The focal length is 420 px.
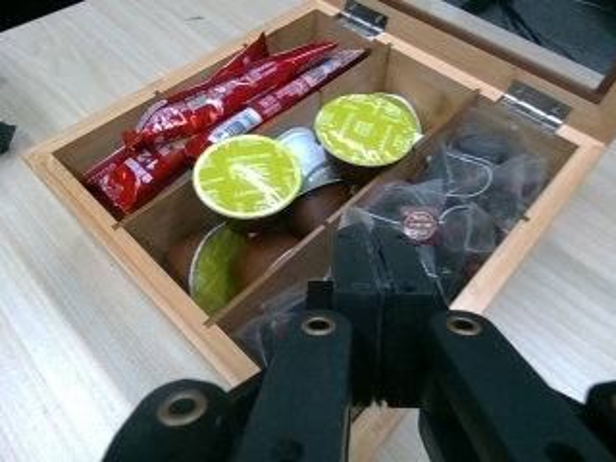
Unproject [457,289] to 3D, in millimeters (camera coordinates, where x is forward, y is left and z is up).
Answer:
(206, -75, -30)

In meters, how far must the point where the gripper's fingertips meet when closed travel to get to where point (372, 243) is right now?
0.006

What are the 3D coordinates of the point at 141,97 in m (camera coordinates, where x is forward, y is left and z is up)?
(0.255, 0.099, 0.080)

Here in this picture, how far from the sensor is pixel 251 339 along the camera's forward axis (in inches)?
7.63

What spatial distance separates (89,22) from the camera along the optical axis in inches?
17.39

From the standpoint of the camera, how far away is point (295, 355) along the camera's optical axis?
0.215 ft

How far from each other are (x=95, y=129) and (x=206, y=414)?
0.741 ft

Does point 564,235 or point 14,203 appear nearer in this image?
point 564,235

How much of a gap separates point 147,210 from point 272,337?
0.285 feet

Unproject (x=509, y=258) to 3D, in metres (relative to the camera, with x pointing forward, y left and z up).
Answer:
(0.187, -0.093, -0.013)

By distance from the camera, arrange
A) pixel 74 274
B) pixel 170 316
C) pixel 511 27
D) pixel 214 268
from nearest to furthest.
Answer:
pixel 170 316
pixel 214 268
pixel 74 274
pixel 511 27

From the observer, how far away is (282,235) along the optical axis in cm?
22.2

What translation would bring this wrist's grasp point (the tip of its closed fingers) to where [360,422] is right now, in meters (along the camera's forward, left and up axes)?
(0.038, -0.004, -0.061)

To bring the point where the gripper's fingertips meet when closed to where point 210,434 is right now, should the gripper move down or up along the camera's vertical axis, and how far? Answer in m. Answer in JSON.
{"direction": "down", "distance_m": 0.018}

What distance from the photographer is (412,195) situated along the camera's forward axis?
0.727 ft

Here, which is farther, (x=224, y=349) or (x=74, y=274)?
(x=74, y=274)

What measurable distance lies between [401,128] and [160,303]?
0.149 metres

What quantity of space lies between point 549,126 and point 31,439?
13.03 inches

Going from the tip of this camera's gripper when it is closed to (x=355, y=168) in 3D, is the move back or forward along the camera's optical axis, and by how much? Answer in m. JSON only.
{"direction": "forward", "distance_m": 0.104}

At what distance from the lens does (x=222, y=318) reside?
0.176 metres

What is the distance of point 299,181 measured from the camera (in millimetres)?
210

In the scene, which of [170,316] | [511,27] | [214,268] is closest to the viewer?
[170,316]

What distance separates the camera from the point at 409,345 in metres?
0.080

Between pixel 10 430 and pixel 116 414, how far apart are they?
0.053 meters

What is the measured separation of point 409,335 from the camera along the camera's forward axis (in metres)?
0.080

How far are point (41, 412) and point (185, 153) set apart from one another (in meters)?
0.159
